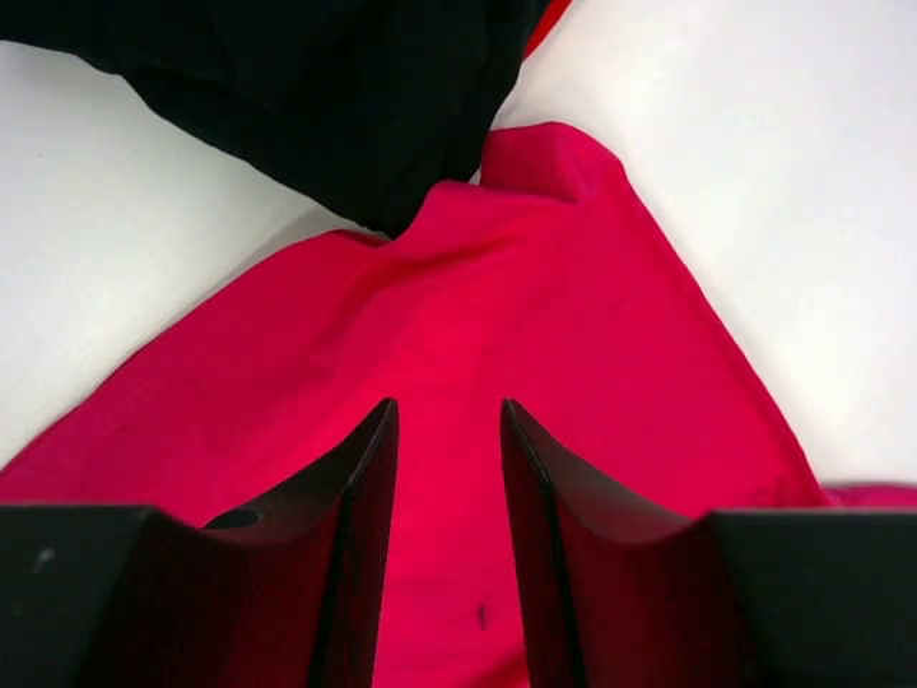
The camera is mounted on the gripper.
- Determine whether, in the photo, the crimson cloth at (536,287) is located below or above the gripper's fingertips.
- above
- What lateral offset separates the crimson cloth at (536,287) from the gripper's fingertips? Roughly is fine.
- right: 5 cm
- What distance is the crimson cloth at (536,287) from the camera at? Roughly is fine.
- approx. 36 cm
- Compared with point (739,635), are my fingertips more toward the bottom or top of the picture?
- top
